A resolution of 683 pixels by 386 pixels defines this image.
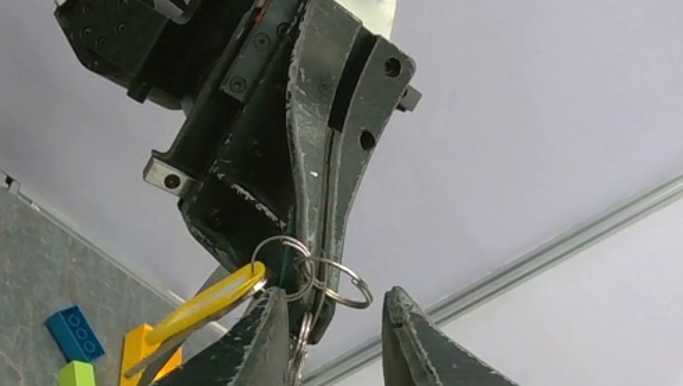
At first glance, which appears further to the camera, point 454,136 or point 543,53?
point 454,136

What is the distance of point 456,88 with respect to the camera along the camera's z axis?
80.3 cm

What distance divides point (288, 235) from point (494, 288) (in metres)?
0.881

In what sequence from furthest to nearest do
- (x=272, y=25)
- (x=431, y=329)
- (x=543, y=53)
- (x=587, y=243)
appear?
(x=587, y=243)
(x=543, y=53)
(x=272, y=25)
(x=431, y=329)

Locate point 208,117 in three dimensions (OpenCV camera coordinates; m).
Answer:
(-0.052, -0.029, 0.238)

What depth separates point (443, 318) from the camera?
103.4 cm

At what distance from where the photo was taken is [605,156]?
0.920 m

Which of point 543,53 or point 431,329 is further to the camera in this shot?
point 543,53

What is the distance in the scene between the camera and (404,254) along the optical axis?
963 mm

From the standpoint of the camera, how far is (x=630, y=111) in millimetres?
879

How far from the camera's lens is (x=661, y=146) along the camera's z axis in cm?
92.8

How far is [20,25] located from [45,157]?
0.553ft

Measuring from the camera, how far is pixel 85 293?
0.696m

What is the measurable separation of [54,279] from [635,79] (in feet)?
2.615

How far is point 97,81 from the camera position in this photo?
71.1 cm

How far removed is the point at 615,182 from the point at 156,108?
0.701m

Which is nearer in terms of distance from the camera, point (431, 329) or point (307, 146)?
point (431, 329)

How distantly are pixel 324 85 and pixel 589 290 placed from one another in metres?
0.849

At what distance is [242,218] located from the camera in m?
0.220

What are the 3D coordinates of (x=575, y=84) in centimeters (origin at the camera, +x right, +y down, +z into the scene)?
(32.2, -14.9, 83.4)

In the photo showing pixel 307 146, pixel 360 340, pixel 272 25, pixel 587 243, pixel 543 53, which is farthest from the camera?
pixel 360 340

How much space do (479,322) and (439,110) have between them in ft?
1.295

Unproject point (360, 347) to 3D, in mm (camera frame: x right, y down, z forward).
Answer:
(34, 282, 1077)
